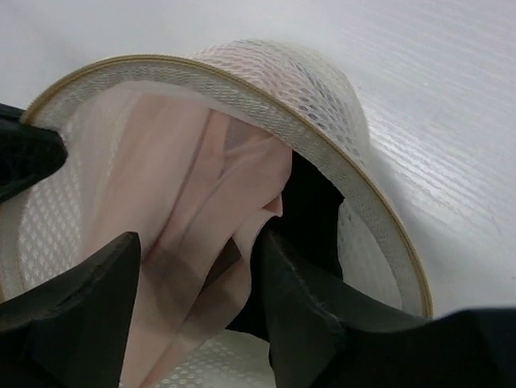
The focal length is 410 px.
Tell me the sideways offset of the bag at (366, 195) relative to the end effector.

The arm's lateral step to align the jaws with the bag at (366, 195) is 48 mm to the right.

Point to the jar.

I can't answer that: there isn't a jar in the photo.

